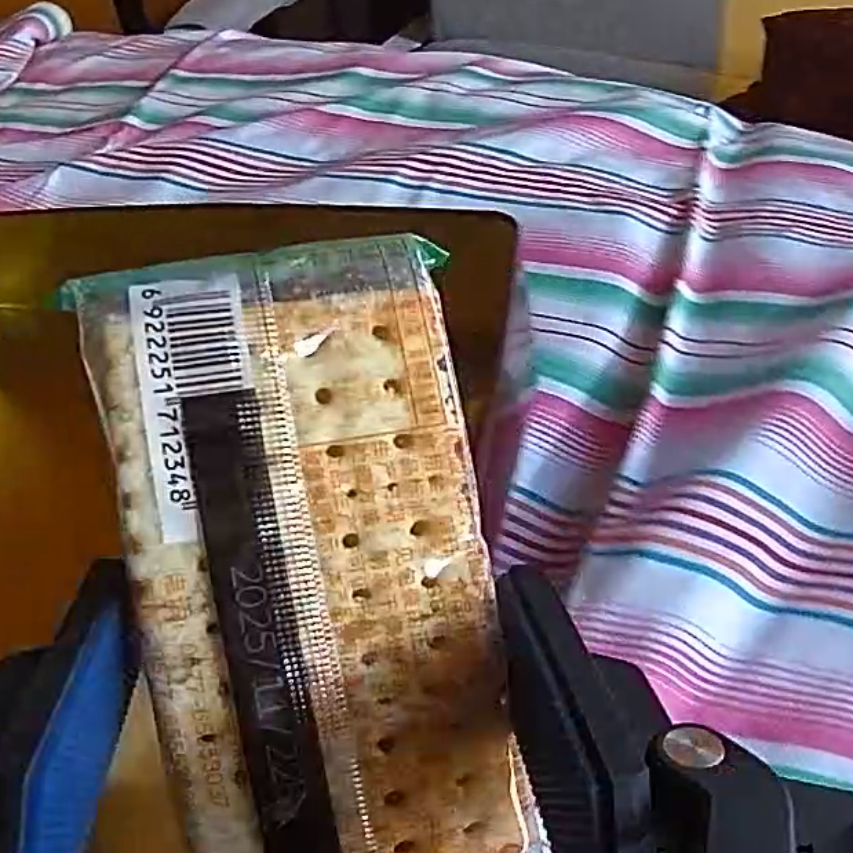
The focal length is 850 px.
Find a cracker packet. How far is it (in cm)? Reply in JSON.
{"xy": [276, 397], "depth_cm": 11.1}
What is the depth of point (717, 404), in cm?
24.7
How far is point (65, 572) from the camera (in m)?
0.25
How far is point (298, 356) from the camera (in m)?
0.11
